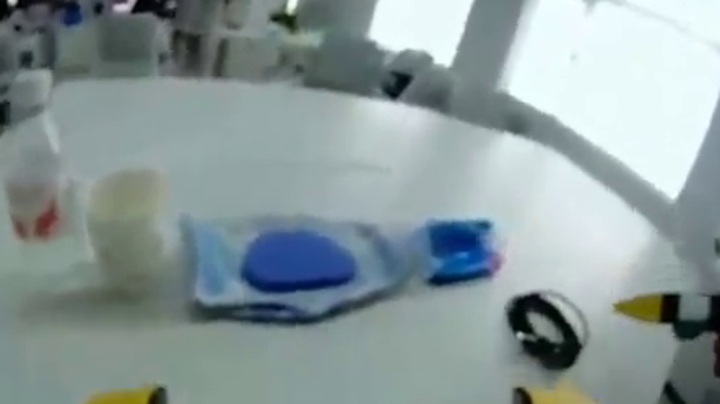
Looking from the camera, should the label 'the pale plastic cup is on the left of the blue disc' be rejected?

no

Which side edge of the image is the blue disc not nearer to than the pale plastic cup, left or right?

left

